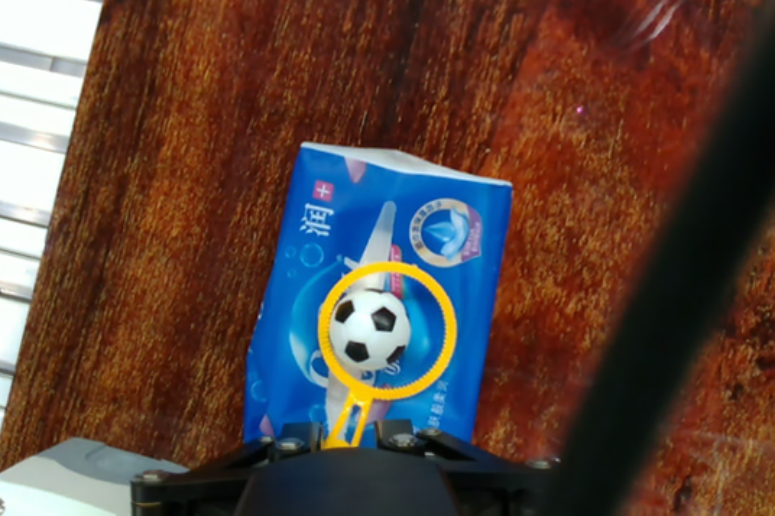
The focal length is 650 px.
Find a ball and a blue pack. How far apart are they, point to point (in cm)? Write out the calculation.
Ball: pixel (369, 325), depth ~ 26.8 cm
Blue pack: pixel (379, 203), depth ~ 28.4 cm
Offset across the image ~ 5.2 cm
Depth offset = 28.4 - 26.8 = 1.6 cm
Total distance = sqrt(offset across the image**2 + depth offset**2) = sqrt(5.2**2 + 1.6**2) = 5.4 cm
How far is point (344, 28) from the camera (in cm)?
32.8
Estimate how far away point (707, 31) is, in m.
0.316
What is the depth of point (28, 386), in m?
0.339
